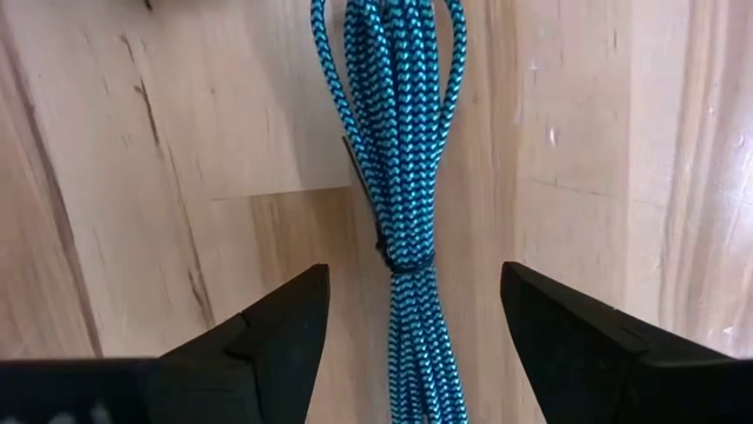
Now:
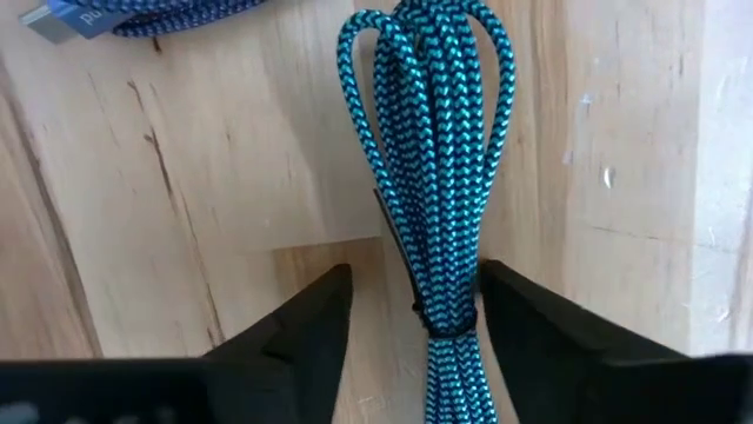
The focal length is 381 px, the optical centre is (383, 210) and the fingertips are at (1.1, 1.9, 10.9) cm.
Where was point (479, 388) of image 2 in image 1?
[436, 322]
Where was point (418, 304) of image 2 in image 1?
[380, 243]
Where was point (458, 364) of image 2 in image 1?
[416, 298]
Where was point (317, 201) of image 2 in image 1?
[292, 153]
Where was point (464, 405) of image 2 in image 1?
[421, 337]
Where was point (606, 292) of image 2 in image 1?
[553, 243]
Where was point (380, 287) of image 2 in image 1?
[348, 231]
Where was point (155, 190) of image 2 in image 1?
[143, 137]
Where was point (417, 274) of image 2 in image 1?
[380, 215]
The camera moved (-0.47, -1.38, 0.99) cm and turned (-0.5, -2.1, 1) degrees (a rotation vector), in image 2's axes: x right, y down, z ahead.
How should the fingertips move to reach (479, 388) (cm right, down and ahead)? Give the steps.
Match in image 1: (436, 322)
Lens distortion: small
With the camera's turn undone = (436, 322) rotated by (0.5, 2.1, -1) degrees = (452, 318)
Parallax in y = 318 - 388 = -70 px
Pixels from centre = 318 - 210 = 108 px
Depth = (focal length * move down - pixels from centre * move ahead) / parallax = (381 * (-1.38) - 108 * 0.99) / (-70) = (-525.78 - 106.92) / (-70) = -632.7 / (-70) = 9.0 cm
Right of the camera = (x - centre x) * depth / focal length = (479 - 383) * 9.0 / 381 = 2.3 cm
Down from the camera = (y - centre y) * depth / focal length = (388 - 210) * 9.0 / 381 = 4.2 cm
From the fingertips = (right, down, depth) - fingertips = (2.3, 4.2, 9.0) - (1.1, 1.9, 10.9) = (1.2, 2.3, -1.9) cm
Would closing now pinch that exact spot? maybe
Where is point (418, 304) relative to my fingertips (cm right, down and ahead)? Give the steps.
Match in image 1: (380, 243)
Lens distortion: small
With the camera's turn undone = (380, 243) rotated by (0.5, 2.1, -1) degrees = (395, 240)
Parallax in y = 240 - 304 = -64 px
Pixels from centre = 240 - 210 = 30 px
Depth = (focal length * move down - pixels from centre * move ahead) / parallax = (381 * (-1.38) - 30 * 0.99) / (-64) = (-525.78 - 29.7) / (-64) = -555.48 / (-64) = 8.7 cm
Right of the camera = (x - centre x) * depth / focal length = (418 - 383) * 8.7 / 381 = 0.8 cm
Down from the camera = (y - centre y) * depth / focal length = (304 - 210) * 8.7 / 381 = 2.1 cm
From the fingertips = (right, down, depth) - fingertips = (0.8, 2.1, 8.7) - (1.1, 1.9, 10.9) = (-0.3, 0.2, -2.2) cm
Would closing now pinch that exact spot? yes
